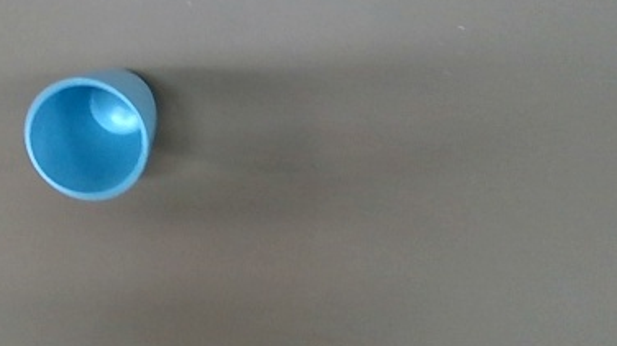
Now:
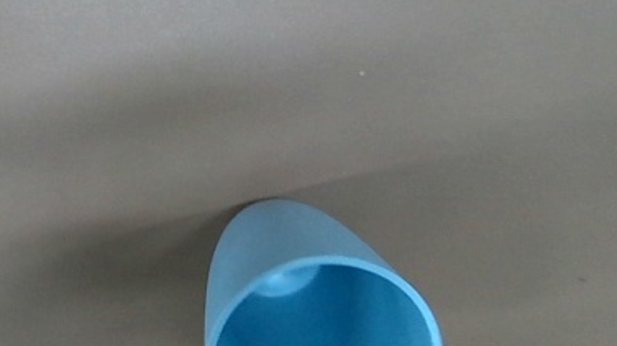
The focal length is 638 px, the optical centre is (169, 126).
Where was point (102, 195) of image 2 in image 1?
[20, 37]
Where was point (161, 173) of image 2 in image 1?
[57, 29]
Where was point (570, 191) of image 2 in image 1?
[308, 93]
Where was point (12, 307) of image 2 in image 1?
out of view
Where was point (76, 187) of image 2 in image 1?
[5, 29]
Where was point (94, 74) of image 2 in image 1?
out of view
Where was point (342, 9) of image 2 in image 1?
out of view
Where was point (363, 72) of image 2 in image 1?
out of view
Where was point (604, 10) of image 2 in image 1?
out of view
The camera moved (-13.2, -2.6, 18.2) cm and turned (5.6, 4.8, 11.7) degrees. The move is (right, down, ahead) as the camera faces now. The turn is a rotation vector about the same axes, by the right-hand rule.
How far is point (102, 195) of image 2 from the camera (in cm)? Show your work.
In image 1: (20, 37)
Lens distortion: small
With the camera's turn undone = (20, 37) rotated by (-5.6, -4.8, -11.7) degrees = (-45, 136)
Parallax in x = -45 − 102 = -147 px
Pixels from centre = -45 − 169 = -214 px
Depth = (focal length × move right − pixels from centre × move ahead) ÷ parallax = (638 × (-13.2) − (-214) × 18.2) ÷ (-147) = (-8421.6 − (-3894.8)) ÷ (-147) = -4526.8 ÷ (-147) = 30.8 cm
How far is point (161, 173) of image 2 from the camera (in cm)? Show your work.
In image 1: (57, 29)
Lens distortion: small
With the camera's turn undone = (57, 29) rotated by (-5.6, -4.8, -11.7) degrees = (-9, 121)
Parallax in x = -9 − 161 = -170 px
Pixels from centre = -9 − 169 = -178 px
Depth = (focal length × move right − pixels from centre × move ahead) ÷ parallax = (638 × (-13.2) − (-178) × 18.2) ÷ (-170) = (-8421.6 − (-3239.6)) ÷ (-170) = -5182 ÷ (-170) = 30.5 cm
